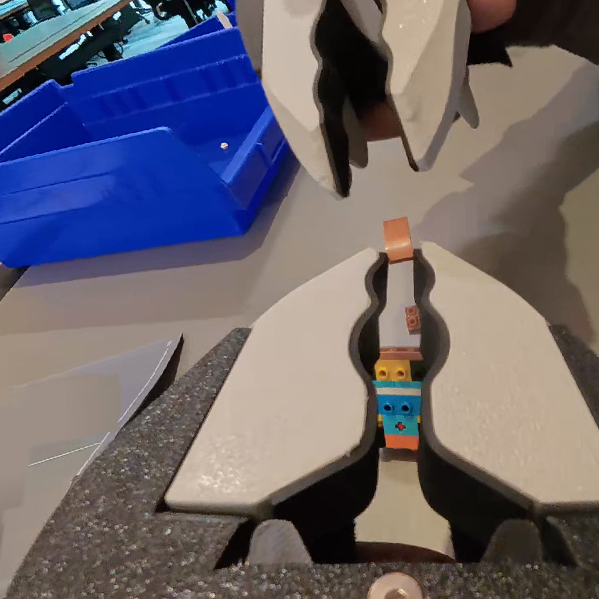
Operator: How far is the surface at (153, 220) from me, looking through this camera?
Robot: The camera is 41.2 centimeters from the surface at (153, 220).
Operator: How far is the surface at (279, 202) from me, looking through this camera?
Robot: The camera is 41.6 centimeters from the surface at (279, 202).
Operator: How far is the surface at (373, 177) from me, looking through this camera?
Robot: The camera is 38.5 centimeters from the surface at (373, 177).
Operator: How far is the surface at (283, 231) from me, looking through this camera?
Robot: The camera is 38.3 centimeters from the surface at (283, 231).
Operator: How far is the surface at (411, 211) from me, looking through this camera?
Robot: The camera is 33.1 centimeters from the surface at (411, 211).
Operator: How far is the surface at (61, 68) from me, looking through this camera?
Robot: The camera is 254.8 centimeters from the surface at (61, 68).
